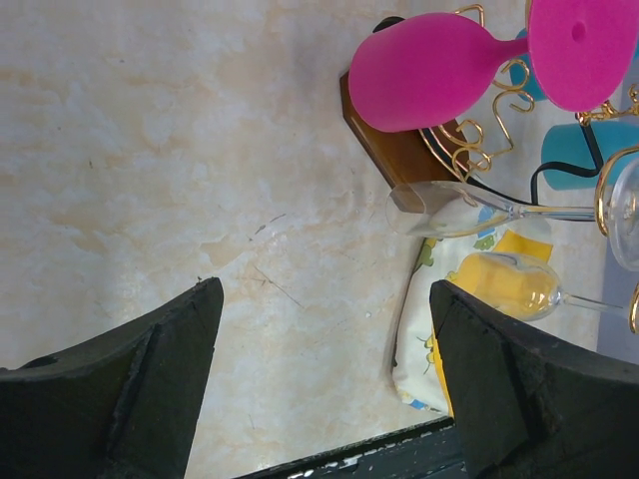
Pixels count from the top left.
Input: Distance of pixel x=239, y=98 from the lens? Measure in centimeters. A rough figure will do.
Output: around 38cm
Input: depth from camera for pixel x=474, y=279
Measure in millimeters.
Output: around 451mm
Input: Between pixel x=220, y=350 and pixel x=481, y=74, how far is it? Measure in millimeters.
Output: around 331mm
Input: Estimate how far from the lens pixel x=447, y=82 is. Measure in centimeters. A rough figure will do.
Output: around 24cm
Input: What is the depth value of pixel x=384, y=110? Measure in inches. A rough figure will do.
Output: around 11in
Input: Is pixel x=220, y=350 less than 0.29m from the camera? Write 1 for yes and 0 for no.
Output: 0
